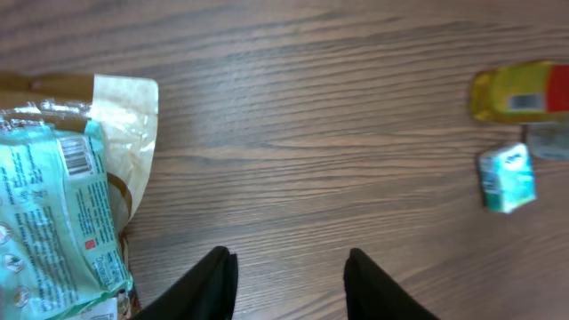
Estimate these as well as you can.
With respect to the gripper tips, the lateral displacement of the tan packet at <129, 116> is 0.118 meters left.
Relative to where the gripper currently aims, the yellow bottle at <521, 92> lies 0.237 meters right and 0.008 meters up.
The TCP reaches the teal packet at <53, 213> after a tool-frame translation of 0.141 meters left, 0.034 meters down and 0.071 meters forward.
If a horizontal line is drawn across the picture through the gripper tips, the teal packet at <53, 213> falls above it.
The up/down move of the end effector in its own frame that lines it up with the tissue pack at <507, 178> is 0.093 meters down.
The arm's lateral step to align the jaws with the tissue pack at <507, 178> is 0.260 meters right.
